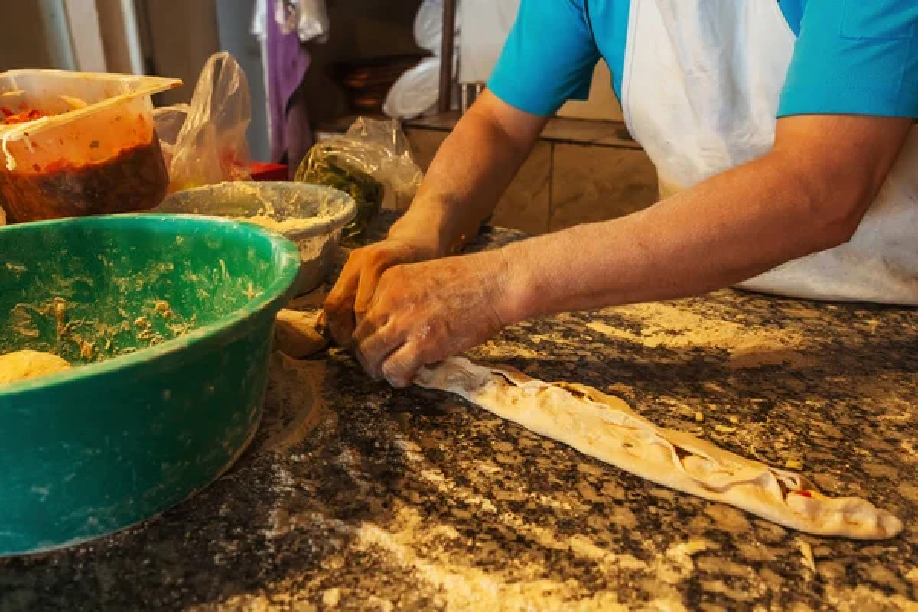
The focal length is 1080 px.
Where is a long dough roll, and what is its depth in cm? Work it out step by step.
Position in the image: (658, 450)
Opposite edges: (433, 367), (897, 533)
Size in pixels = sqrt((897 - 433)^2 + (533 - 367)^2) = 493 px
True size ≈ 36.0 cm
Distance = focal length * true size / size in pixels = 1080 * 36.0 / 493 = 78.9 cm
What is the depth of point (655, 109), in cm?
110.4
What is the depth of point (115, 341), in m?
0.91
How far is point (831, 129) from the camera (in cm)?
82.0
